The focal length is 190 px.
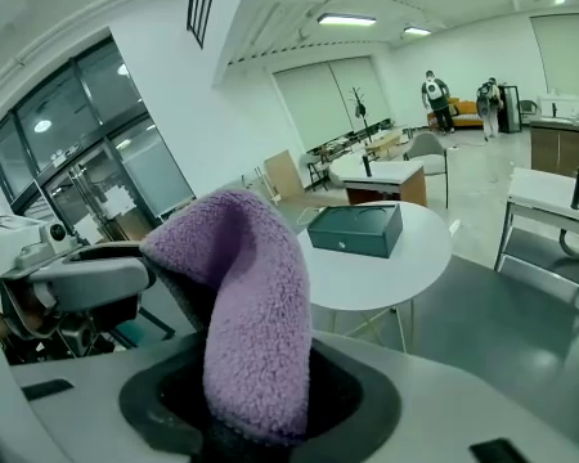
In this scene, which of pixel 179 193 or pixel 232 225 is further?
pixel 179 193

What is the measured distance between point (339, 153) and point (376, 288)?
4485 mm

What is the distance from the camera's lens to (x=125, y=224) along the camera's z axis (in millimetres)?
2972

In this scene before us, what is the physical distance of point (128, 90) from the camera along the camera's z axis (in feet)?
7.727

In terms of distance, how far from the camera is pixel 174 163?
10.321 ft

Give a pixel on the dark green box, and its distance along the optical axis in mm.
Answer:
[357,228], 517 mm

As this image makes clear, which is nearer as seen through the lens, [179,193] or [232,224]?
[232,224]

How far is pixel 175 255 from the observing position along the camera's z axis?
2.79 inches

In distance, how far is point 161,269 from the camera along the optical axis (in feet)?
0.250

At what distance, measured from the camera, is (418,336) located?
936 mm

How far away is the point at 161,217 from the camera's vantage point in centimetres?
322.7

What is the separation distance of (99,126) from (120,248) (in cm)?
431.0

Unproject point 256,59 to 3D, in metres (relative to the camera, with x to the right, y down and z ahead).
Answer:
(-0.523, -3.336, 3.007)

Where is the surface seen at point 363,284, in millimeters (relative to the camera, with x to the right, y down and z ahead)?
(173, 122, 435)

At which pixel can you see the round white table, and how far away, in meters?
(413, 270), 0.405 meters

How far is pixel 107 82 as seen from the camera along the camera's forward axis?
2118 mm

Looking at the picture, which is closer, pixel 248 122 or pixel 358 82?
pixel 248 122

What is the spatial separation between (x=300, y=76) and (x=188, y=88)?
2545 millimetres

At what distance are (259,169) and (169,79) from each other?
2.344m

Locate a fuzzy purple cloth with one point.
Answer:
[255, 288]
